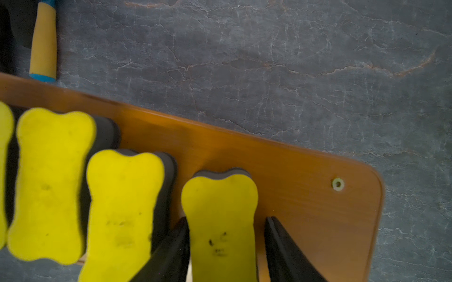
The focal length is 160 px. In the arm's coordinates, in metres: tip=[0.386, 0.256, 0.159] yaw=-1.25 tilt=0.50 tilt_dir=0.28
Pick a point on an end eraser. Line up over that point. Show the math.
End eraser: at (221, 220)
Spot straight below the gripper: (227, 227)
Gap right in the image ≈ -0.003 m
Gap up in the image ≈ 0.013 m
Image right, in the arm's axes = (cos(yaw), sin(yaw)) = (cos(-1.25), sin(-1.25)) = (0.315, -0.949)
Image up, in the arm's axes = (-sin(yaw), cos(yaw)) = (0.949, 0.315)
Move = gap right × image right + gap up × image up = -0.003 × (0.315, -0.949) + 0.013 × (0.949, 0.315) = (0.011, 0.007) m
Target = tip + move = (0.386, 0.256) + (0.011, 0.007) = (0.397, 0.263) m
Distance to move = √(0.011² + 0.007²) = 0.013 m
Lined up already (within 0.02 m)? 0.013 < 0.02, so yes
